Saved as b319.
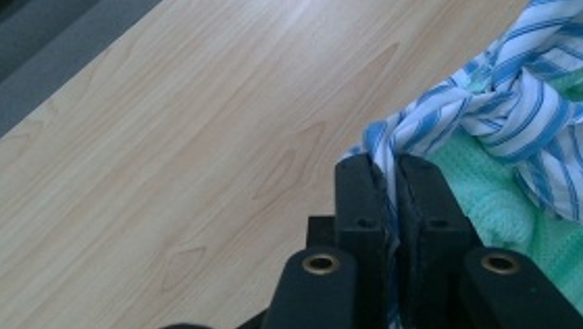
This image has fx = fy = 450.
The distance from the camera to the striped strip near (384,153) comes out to 9.4 centimeters.
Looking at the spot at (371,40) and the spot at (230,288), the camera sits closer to the spot at (230,288).
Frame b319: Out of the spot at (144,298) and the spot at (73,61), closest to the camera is the spot at (144,298).
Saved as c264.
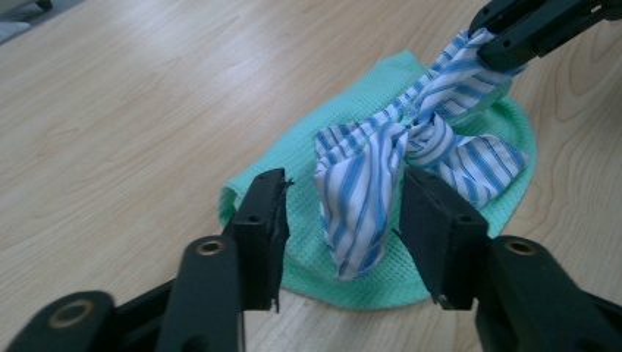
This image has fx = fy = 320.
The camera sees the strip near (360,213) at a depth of 9.5 centimeters.
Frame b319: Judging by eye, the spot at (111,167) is 29.5 centimeters from the camera.
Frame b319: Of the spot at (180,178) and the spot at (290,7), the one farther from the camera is the spot at (290,7).
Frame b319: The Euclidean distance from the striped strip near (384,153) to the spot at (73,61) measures 128.7 centimeters.
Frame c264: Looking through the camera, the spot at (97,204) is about 19.6 centimeters away.
